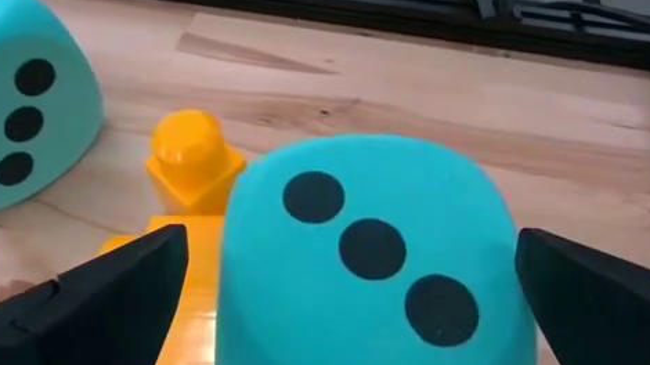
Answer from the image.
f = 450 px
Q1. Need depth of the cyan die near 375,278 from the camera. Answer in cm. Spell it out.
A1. Eleven centimetres.

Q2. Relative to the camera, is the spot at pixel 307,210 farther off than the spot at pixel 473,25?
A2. No.

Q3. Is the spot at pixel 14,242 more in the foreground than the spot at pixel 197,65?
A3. Yes.

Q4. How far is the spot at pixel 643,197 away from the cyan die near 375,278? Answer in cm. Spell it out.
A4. Nineteen centimetres.

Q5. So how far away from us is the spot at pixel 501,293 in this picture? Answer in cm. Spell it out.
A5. Eleven centimetres.

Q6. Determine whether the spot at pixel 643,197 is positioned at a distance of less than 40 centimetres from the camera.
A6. Yes.

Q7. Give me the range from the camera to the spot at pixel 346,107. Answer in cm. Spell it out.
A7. Twenty-five centimetres.

